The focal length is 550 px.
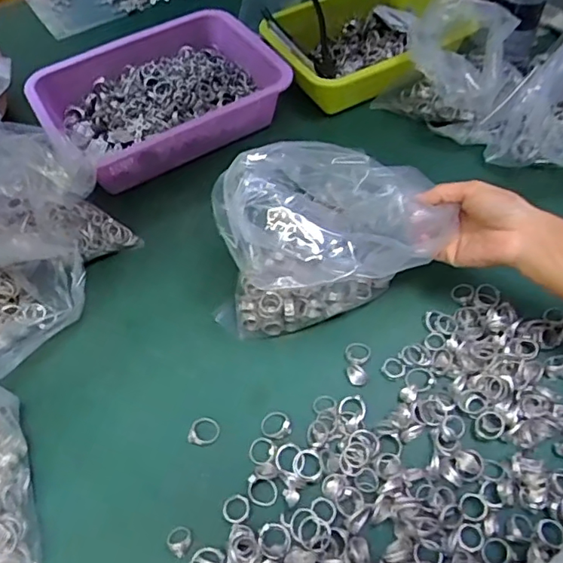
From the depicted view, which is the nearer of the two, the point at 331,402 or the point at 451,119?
the point at 331,402

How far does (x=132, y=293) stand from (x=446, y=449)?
35.5cm

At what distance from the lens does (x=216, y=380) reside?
1.752ft

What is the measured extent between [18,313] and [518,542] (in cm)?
50.5

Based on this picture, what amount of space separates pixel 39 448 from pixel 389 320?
35.6 cm

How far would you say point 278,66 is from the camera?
718 millimetres

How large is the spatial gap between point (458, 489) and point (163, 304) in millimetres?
342

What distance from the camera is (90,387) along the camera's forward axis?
533 mm

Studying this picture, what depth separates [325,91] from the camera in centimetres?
71.7

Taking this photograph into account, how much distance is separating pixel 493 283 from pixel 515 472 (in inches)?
7.59

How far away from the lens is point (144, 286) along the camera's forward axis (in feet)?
1.996

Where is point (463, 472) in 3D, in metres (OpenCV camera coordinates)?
(0.153, 0.161, 0.464)

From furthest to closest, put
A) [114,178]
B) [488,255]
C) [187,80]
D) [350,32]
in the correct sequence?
[350,32], [187,80], [114,178], [488,255]

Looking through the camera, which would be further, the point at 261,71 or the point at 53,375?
the point at 261,71

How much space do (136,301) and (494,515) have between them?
39.8cm

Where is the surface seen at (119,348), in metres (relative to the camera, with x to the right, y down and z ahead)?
(-0.164, 0.068, 0.555)

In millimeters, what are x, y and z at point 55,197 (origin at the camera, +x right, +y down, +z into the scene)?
(-224, -83, 538)

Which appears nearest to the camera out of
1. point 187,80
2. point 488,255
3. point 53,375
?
point 488,255

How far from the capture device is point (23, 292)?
1.897 ft

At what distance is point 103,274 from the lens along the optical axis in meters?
0.609

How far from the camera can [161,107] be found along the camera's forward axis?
706mm

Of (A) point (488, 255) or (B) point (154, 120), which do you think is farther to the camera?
(B) point (154, 120)

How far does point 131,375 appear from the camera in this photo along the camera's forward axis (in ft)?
1.773
